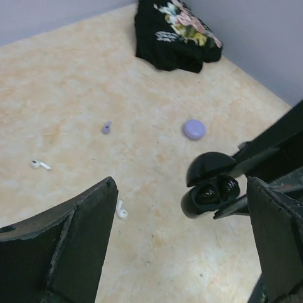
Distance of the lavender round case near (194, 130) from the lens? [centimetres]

53.5 cm

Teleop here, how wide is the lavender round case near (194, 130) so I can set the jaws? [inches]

2.0 in

